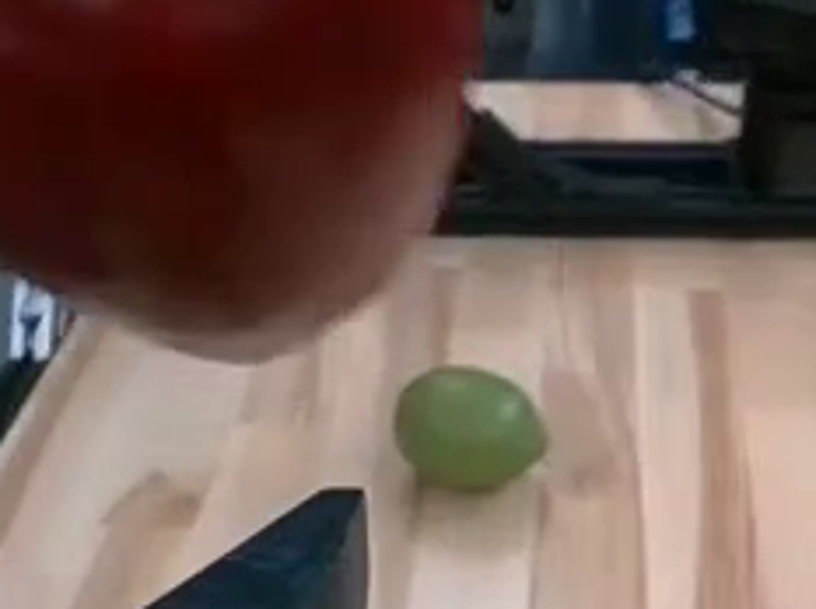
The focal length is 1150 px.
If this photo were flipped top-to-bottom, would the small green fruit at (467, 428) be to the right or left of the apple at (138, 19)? right
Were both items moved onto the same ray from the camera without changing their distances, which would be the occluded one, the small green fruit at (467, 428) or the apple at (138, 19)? the small green fruit
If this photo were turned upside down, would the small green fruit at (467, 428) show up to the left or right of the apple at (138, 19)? left
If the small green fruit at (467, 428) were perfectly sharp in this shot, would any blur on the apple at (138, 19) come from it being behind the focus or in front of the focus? in front of the focus
